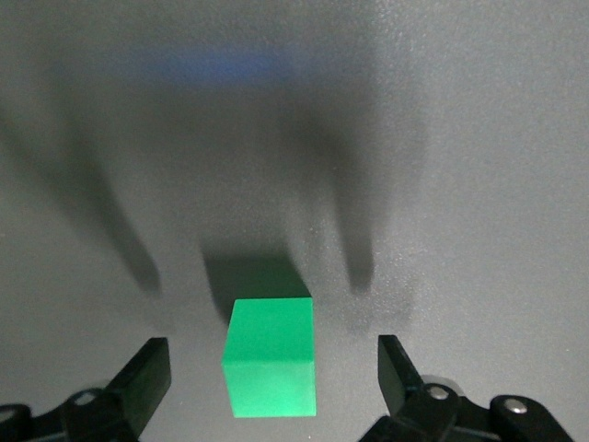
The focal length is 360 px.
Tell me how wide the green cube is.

1.3 in

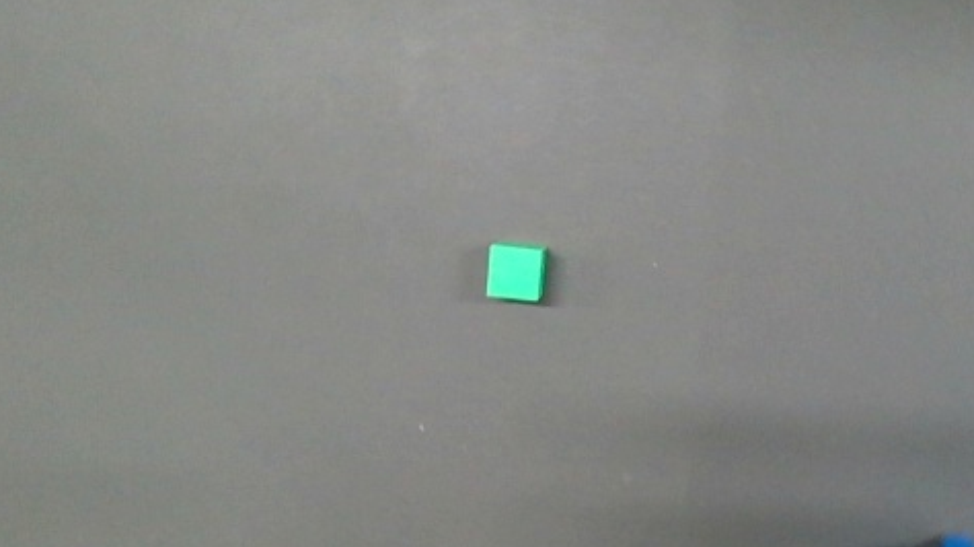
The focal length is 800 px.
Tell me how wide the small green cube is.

1.6 in

